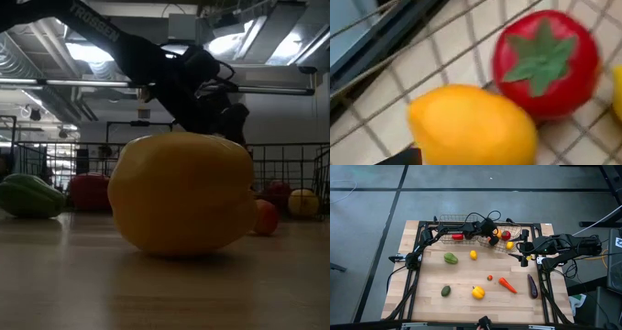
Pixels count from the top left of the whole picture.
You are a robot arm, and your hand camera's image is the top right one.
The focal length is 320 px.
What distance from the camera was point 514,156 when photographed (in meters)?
0.171

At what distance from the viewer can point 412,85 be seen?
24.3 centimetres

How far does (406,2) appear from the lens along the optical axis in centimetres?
27.0

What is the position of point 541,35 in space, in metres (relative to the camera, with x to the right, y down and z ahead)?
(0.039, -0.027, 0.185)

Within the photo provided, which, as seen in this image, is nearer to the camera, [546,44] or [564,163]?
[546,44]

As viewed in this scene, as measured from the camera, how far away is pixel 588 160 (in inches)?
8.32

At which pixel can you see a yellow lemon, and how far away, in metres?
[472, 137], 0.168 metres

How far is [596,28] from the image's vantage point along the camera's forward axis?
0.838ft

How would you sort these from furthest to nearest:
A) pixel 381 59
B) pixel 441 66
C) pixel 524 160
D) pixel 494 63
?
pixel 381 59
pixel 441 66
pixel 494 63
pixel 524 160

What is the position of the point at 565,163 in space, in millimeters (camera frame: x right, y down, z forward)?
(62, 56, 210)

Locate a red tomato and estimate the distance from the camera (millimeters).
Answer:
[544, 63], 182 millimeters

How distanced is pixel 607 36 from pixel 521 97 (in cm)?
13.7

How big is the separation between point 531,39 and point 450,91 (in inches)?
2.21

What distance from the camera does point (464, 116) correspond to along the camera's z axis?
17.1cm

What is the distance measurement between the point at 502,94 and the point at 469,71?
59 millimetres

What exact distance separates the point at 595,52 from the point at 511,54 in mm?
51

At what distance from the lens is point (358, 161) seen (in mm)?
211

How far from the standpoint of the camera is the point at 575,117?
23.0cm

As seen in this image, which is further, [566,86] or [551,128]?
[551,128]
